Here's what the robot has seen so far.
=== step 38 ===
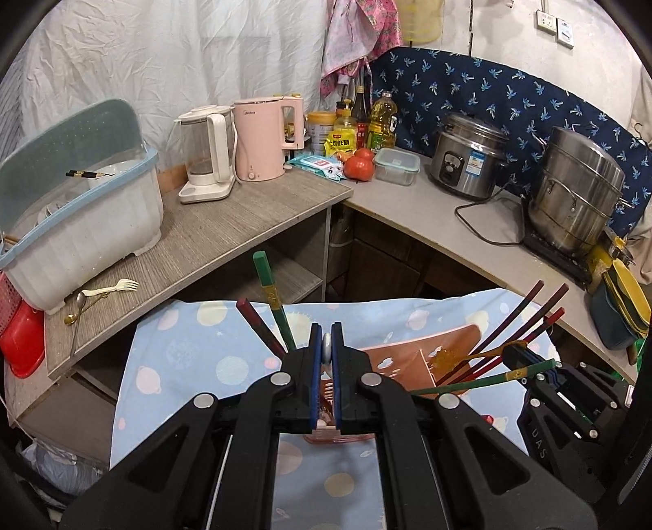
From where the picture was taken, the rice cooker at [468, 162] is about 63.5 cm away.
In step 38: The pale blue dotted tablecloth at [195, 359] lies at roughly 31.6 cm from the camera.
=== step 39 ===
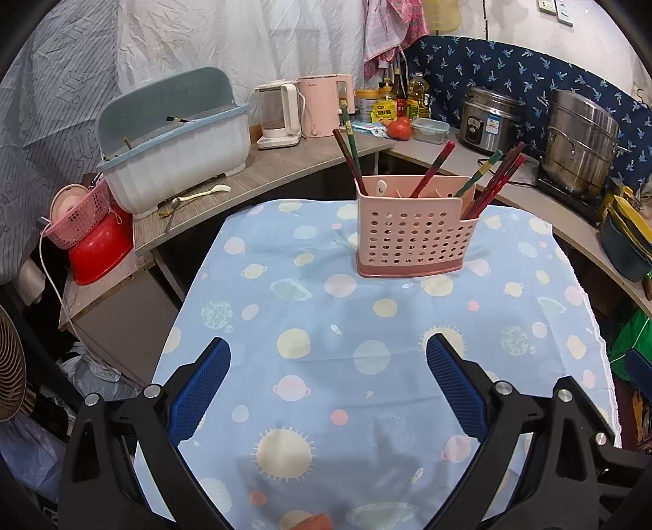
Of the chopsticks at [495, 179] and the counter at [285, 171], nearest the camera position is the chopsticks.
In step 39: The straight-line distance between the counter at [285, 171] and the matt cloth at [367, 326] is 43.6 cm.
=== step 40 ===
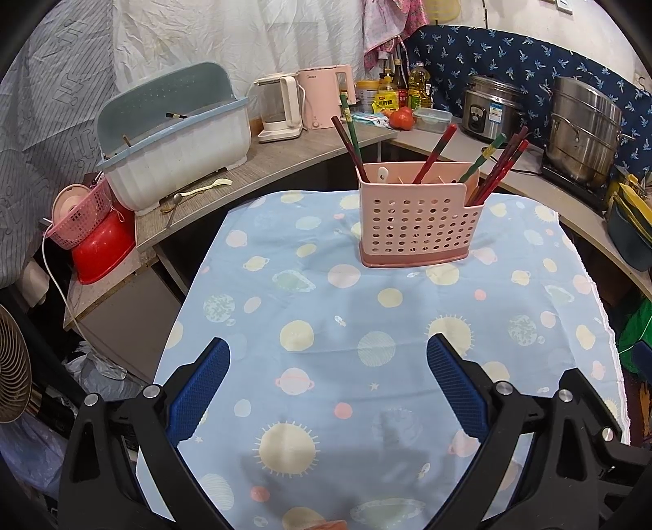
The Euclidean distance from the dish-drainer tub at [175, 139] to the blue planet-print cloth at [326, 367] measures 54.3 cm.
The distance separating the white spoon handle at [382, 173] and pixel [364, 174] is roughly 2.9 cm.
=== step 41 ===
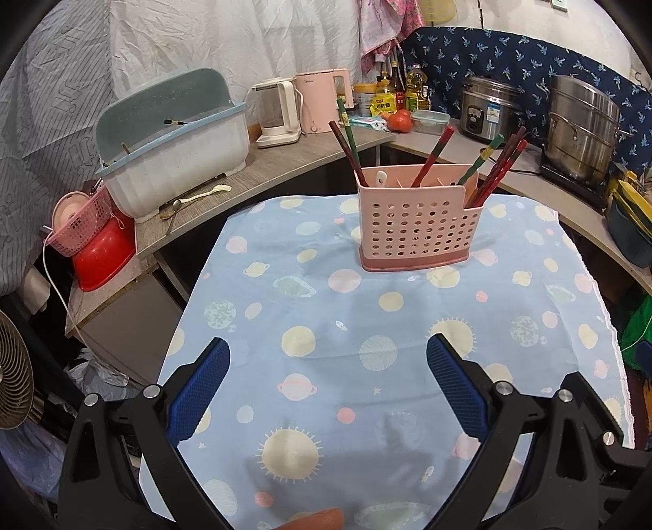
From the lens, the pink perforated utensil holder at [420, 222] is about 31.9 cm away.
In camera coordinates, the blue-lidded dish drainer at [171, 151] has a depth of 44.2 cm.
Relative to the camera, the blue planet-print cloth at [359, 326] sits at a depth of 32.2 cm.
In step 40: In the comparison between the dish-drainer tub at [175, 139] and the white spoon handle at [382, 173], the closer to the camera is the white spoon handle.
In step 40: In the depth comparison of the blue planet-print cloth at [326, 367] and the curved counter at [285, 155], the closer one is the blue planet-print cloth.
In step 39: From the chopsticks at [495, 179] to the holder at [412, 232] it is 15.7 cm.
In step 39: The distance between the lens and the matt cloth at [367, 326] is 33.4 cm.
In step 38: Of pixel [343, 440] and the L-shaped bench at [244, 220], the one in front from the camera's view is pixel [343, 440].
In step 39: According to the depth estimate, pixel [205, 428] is 23.4 cm from the camera.
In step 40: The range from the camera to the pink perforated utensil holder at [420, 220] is 32.1 cm.
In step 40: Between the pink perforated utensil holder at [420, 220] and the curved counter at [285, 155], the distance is 45.2 cm.
